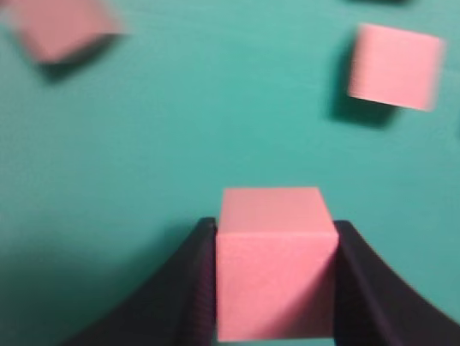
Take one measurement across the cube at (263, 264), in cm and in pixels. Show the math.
Real span: about 2.9 cm
Opposite edges: (216, 264), (333, 264)
Span in the image = 333 - 216 = 117 px
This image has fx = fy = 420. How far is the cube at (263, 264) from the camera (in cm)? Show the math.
Distance = focal length * real span / span in the image = 420 * 2.9 / 117 = 10.4 cm
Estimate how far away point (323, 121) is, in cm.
20.4
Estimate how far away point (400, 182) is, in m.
0.208
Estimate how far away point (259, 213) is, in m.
0.112
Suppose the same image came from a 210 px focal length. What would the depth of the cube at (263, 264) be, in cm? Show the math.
Distance = focal length * real span / span in the image = 210 * 2.9 / 117 = 5.2 cm
